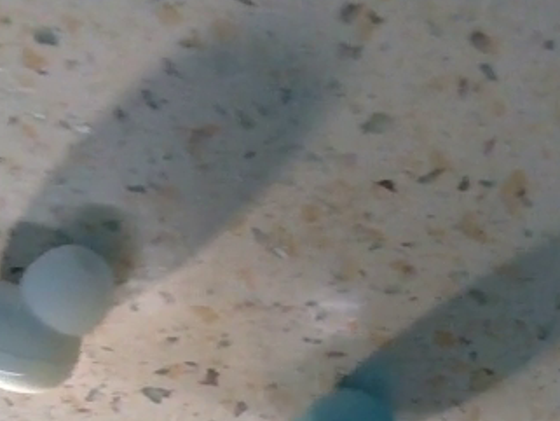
distance from camera to point (x=220, y=346)? Roughly is fine. Tell me briefly. Answer: I'd estimate 0.10 m.
What's the camera depth reading for point (x=349, y=381)? Roughly is fine. Tell me briefly. Answer: It's about 0.10 m away.
What's the camera depth reading for point (x=468, y=21)? Roughly is fine. Tell me briefly. Answer: Close to 0.08 m.
From this vantage point, how far off is point (x=109, y=186)? Roughly is fine. Tell me briefly. Answer: Approximately 0.09 m.
Can you tell how far point (x=370, y=6) is from the camera? Roughly is fine. Tell me briefly. Answer: It's 0.08 m away.
